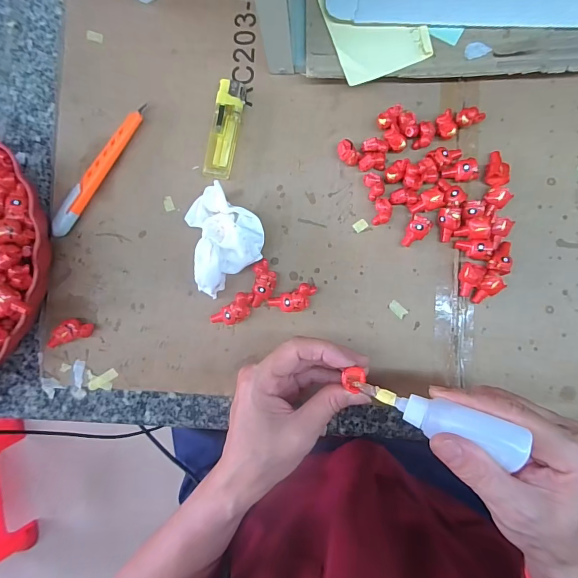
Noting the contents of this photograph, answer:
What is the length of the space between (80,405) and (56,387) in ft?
0.084

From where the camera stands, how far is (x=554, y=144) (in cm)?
29.1

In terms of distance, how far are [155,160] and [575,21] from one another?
1.123 feet

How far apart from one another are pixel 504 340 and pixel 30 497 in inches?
50.57

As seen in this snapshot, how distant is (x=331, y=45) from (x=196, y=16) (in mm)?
126

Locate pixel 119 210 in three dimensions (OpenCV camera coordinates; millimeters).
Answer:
(-145, -67, 316)

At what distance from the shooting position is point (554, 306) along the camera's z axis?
28.6 cm

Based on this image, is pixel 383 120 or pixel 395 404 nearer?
pixel 395 404

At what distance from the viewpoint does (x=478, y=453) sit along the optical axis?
0.192m

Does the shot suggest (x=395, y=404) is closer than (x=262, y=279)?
Yes

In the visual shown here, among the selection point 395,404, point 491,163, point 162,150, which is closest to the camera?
point 395,404

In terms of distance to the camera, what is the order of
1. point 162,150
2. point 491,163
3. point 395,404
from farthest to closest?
point 162,150
point 491,163
point 395,404

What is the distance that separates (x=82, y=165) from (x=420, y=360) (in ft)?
1.076

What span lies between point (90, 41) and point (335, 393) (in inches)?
14.21

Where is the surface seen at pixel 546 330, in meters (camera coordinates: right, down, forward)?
(0.199, 0.032, 0.286)

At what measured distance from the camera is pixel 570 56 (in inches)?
10.87

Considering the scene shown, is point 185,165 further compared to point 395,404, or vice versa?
point 185,165

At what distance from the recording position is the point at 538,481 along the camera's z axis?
199 mm

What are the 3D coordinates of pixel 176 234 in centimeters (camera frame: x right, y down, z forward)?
(-9.5, -4.6, 31.2)

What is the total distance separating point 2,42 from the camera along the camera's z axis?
13.32 inches

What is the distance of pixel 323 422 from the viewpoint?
9.67 inches

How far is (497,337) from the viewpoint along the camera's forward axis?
0.288 meters

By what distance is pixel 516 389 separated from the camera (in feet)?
0.936
